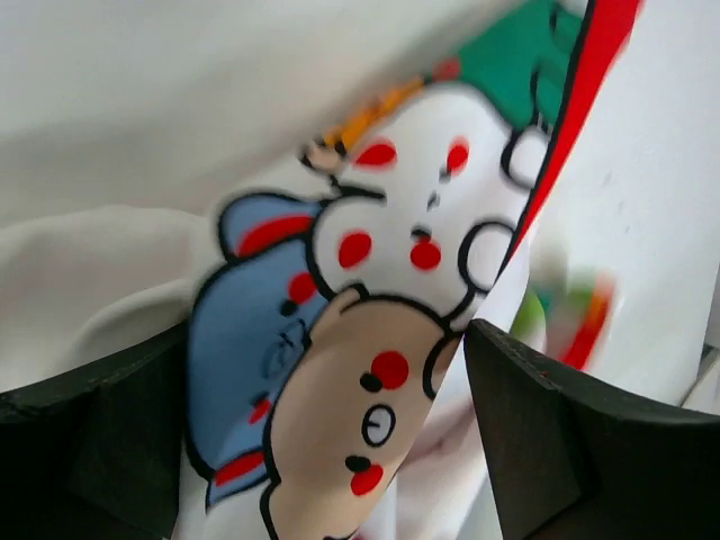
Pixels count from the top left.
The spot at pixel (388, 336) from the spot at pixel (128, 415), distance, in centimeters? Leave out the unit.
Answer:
7.2
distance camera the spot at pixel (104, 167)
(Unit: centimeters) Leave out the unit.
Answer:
12.9
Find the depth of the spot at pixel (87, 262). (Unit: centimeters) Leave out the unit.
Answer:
13.3
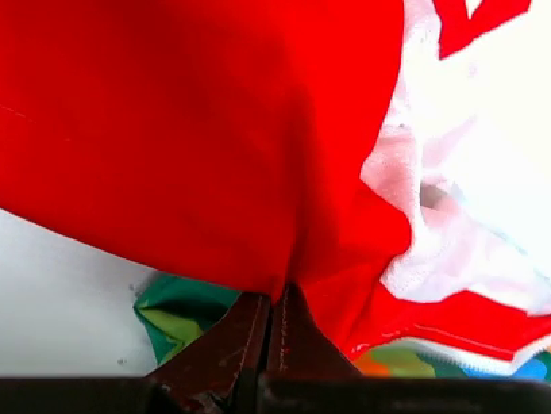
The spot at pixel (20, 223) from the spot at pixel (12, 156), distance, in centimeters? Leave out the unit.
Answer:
2.6
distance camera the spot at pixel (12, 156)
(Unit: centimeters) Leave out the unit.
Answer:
16.6
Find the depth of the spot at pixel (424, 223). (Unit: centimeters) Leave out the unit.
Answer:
22.1
